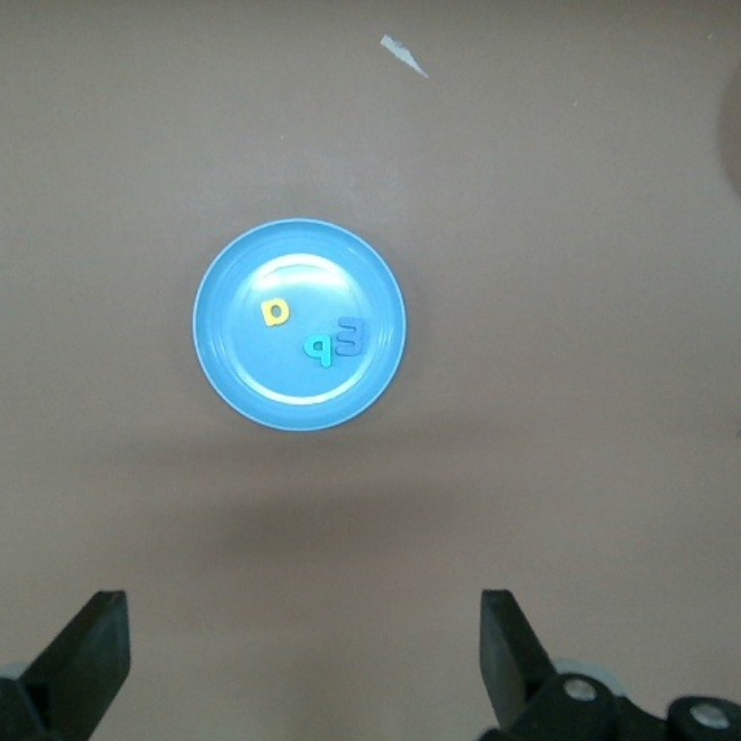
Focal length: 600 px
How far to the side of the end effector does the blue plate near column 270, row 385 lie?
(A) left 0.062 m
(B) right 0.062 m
A
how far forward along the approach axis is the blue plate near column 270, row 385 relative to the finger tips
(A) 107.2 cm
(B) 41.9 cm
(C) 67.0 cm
B
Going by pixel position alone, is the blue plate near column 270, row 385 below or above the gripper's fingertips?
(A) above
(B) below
A
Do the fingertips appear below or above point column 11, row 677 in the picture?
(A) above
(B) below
A
